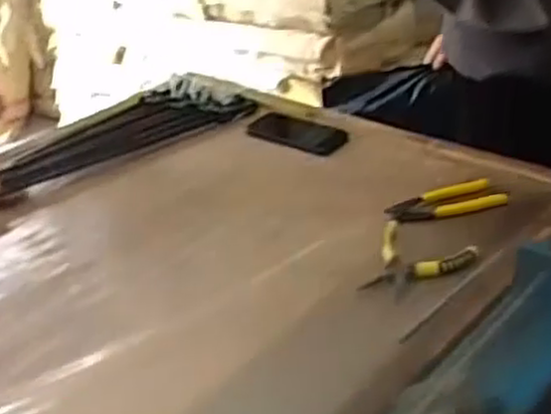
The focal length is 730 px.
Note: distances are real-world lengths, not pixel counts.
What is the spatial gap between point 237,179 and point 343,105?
1.259 feet

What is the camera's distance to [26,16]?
100.59 inches

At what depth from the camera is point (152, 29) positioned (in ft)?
7.52

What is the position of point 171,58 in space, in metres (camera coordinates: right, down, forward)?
(-0.323, -0.463, 2.269)

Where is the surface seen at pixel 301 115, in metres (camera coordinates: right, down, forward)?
(0.044, -0.154, 1.245)

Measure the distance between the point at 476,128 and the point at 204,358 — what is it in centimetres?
76.0

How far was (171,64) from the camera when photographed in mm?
2268

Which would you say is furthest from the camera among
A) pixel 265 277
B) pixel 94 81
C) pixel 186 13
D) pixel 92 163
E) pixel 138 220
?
pixel 94 81

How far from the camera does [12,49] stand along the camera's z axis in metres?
2.59

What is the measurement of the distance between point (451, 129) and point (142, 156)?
56.7 cm

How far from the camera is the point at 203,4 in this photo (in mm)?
2080

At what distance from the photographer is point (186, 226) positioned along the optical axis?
105.9 cm

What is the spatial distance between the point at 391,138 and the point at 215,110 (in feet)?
1.02

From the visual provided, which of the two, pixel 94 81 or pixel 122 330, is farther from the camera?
pixel 94 81

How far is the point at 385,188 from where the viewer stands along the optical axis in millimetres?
1091

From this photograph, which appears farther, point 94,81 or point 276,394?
point 94,81

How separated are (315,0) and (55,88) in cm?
130.4

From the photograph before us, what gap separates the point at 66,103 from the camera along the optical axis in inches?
105.76

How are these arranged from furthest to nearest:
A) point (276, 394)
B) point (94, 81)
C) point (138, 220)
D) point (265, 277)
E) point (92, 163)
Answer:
point (94, 81) > point (92, 163) > point (138, 220) > point (265, 277) > point (276, 394)

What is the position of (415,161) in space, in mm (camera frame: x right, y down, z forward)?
(211, -68, 1117)

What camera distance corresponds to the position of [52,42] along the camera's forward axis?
259.5cm

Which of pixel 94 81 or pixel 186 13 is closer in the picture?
pixel 186 13

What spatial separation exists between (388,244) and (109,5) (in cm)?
175.6
